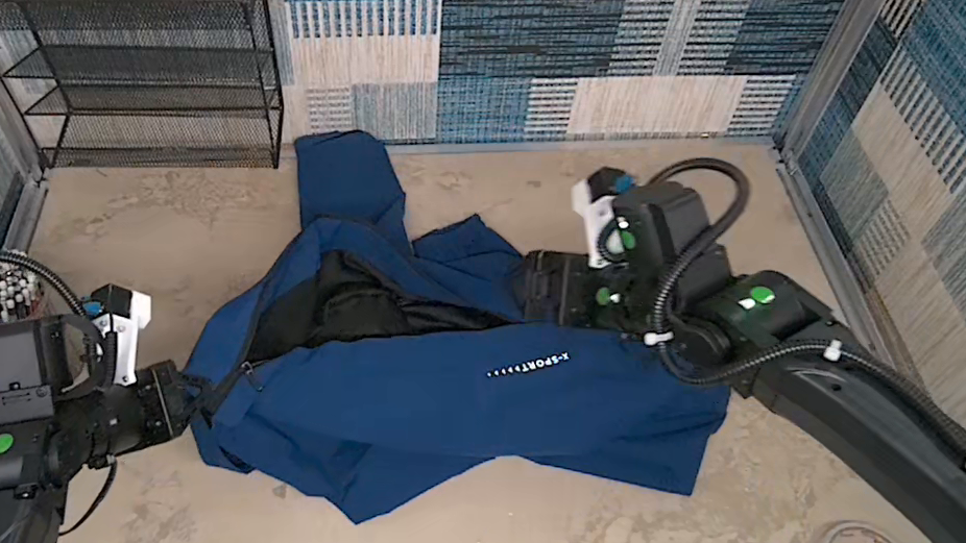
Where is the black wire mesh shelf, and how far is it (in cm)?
(117, 49), 111.9 cm
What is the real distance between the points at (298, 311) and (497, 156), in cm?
46.6
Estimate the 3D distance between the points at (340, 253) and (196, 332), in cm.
24.2
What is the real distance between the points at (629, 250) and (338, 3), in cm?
60.7
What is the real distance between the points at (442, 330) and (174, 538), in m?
0.385
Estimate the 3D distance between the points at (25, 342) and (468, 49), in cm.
74.9
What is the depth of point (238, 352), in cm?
81.3
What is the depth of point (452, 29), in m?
1.104
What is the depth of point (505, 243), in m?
1.094
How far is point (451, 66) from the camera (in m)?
1.155
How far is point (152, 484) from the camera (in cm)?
90.2
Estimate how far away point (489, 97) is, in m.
1.201
